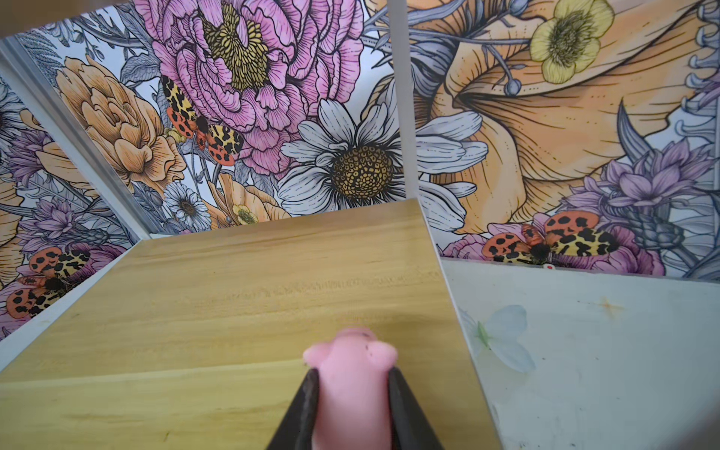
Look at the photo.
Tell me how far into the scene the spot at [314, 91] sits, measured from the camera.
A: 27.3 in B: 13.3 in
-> B
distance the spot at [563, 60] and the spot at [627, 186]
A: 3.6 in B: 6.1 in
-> B
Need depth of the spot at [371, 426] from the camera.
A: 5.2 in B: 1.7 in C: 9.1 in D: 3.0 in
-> D
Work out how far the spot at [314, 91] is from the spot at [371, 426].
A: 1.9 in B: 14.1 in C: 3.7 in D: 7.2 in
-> B
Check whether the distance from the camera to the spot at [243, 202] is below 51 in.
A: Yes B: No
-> A
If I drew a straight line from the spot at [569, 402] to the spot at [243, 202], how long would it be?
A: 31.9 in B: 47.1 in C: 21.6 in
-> C
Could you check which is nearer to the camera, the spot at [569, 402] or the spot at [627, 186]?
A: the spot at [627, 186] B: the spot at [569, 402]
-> B
